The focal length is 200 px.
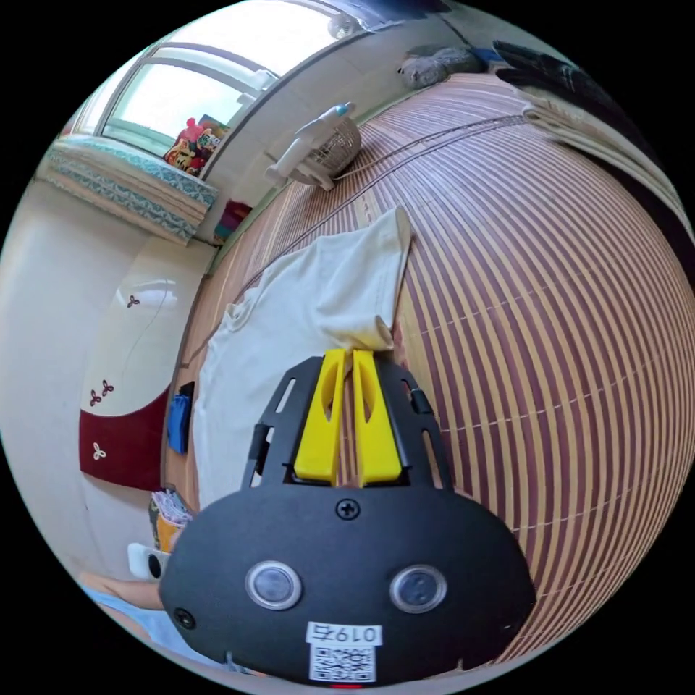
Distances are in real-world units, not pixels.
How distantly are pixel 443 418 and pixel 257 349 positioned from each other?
35.2 centimetres

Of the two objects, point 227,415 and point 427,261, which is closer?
point 427,261

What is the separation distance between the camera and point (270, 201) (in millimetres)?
964

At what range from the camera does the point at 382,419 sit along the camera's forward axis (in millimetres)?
76

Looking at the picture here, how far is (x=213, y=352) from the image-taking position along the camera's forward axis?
1.887 feet

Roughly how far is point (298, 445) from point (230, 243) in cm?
178.1

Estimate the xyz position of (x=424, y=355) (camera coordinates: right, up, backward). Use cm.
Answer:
(6.5, -0.3, -17.2)

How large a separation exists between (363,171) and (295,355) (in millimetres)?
462

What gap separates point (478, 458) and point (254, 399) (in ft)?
1.12

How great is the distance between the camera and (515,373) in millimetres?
117

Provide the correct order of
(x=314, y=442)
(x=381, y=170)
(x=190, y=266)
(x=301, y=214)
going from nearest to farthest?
(x=314, y=442), (x=381, y=170), (x=301, y=214), (x=190, y=266)

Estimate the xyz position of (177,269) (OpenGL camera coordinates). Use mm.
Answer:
(-1470, 699, -1251)

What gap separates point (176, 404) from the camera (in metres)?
0.81

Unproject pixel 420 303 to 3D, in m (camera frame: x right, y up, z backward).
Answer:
(0.068, 0.047, -0.188)

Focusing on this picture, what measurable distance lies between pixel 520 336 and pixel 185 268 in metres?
2.08

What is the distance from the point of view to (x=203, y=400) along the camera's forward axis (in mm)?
539

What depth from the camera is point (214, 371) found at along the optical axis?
0.53 meters

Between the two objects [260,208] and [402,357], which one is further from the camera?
[260,208]

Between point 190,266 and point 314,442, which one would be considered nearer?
point 314,442

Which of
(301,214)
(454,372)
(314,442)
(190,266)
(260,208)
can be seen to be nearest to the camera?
(314,442)

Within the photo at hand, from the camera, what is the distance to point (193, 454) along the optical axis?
55.7 cm

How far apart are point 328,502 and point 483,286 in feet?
0.61

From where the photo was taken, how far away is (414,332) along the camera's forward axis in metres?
0.18
